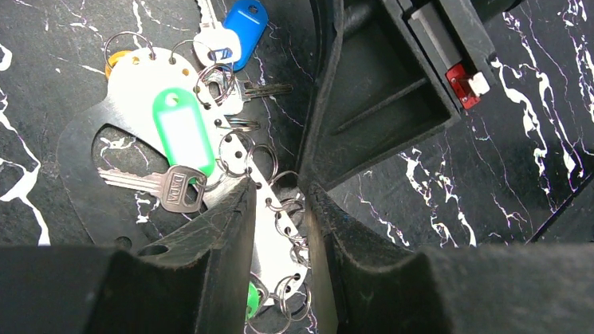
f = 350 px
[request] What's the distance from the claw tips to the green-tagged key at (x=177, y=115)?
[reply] About 0.064 meters from the green-tagged key at (x=177, y=115).
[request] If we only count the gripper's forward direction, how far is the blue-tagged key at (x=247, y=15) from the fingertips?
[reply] About 0.103 meters.
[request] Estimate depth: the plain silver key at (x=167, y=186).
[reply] It's 0.170 meters away.
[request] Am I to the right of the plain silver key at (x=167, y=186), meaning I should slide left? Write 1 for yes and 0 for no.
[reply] 1
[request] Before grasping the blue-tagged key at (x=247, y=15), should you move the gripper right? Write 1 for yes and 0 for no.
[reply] 0
